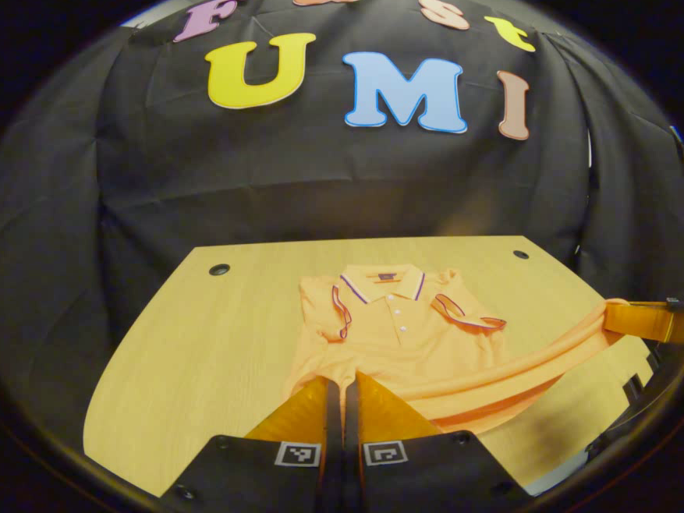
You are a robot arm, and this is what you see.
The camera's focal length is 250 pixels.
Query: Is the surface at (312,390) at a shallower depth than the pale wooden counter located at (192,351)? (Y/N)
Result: Y
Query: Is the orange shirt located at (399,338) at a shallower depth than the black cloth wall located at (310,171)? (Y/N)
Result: Y
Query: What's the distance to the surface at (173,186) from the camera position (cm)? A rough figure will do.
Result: 67 centimeters
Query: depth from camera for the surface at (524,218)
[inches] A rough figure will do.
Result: 29 inches
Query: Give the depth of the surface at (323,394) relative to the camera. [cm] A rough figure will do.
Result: 12 centimeters
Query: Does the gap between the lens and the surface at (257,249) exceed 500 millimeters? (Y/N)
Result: Y
